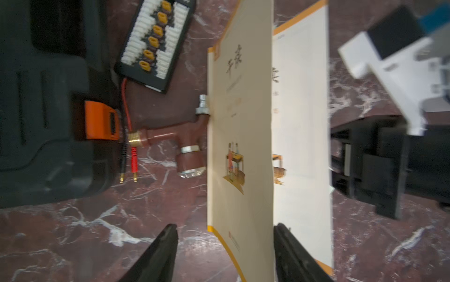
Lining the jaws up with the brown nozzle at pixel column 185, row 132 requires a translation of 2 in left and 0 in up.
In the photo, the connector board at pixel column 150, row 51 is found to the left of the gripper.
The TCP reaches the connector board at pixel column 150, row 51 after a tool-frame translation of 4 in left, 4 in up and 7 in forward.
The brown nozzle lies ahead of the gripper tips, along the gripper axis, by 5 in.
